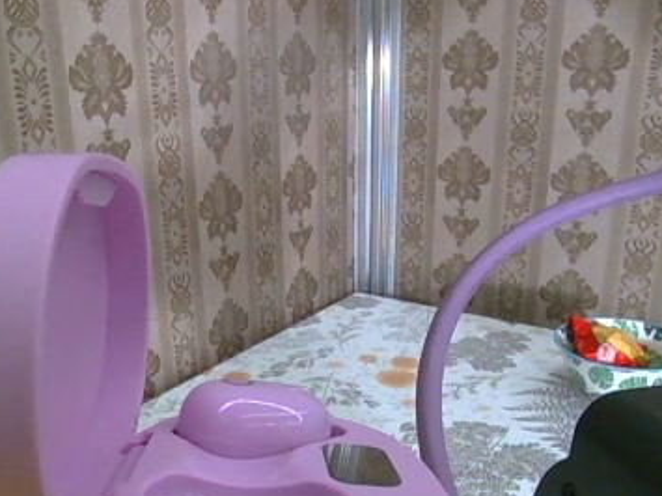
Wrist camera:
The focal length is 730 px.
Q1. If a pointer landed on the earbud at (235, 416) when it was meant for the lid, which direction would correct it, right or left?
A1. left

Q2. To drag the earbud at (235, 416) away from the lid, should I pull it rightward in the picture?
A2. yes

Q3. Suppose both were swapped for identical balls at the same spots. Which ball would appear larger, the lid or the earbud at (235, 416)?
A3. the lid

